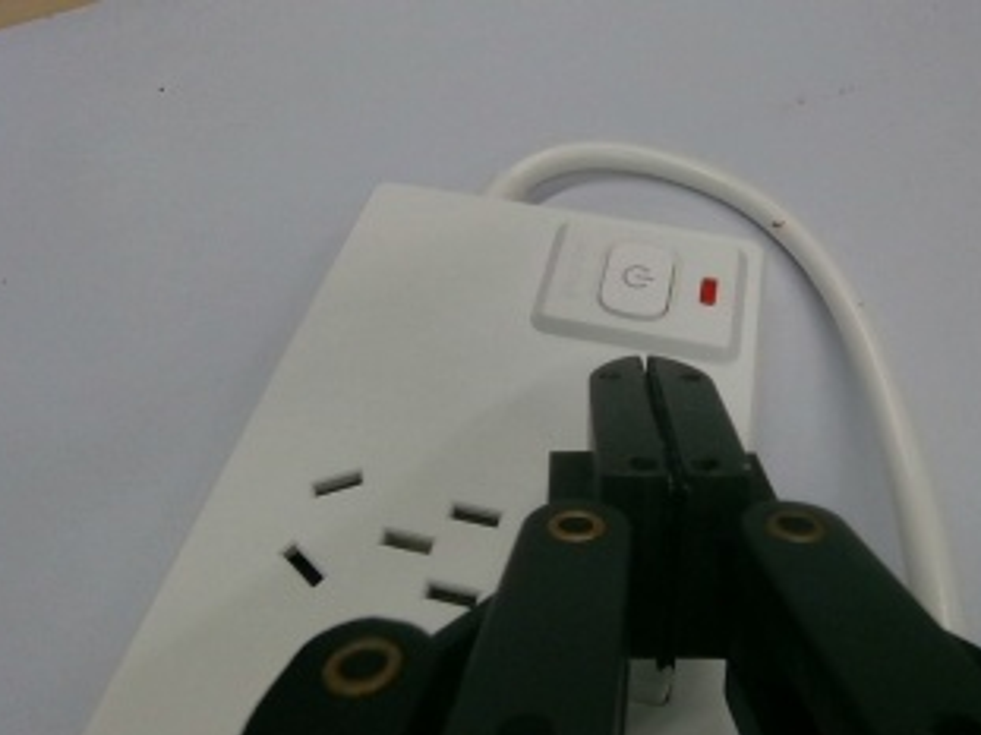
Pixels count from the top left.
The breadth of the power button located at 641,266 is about 12 millimetres.
